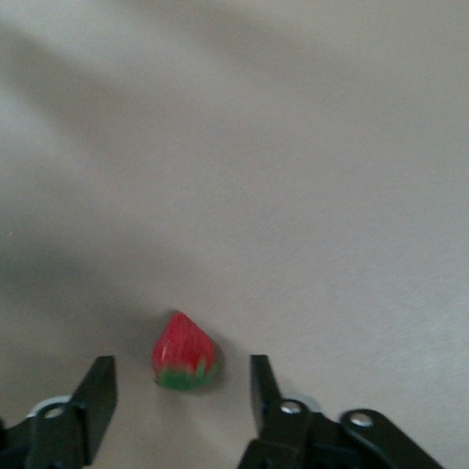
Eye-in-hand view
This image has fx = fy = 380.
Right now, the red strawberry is 27 millimeters from the gripper tips.
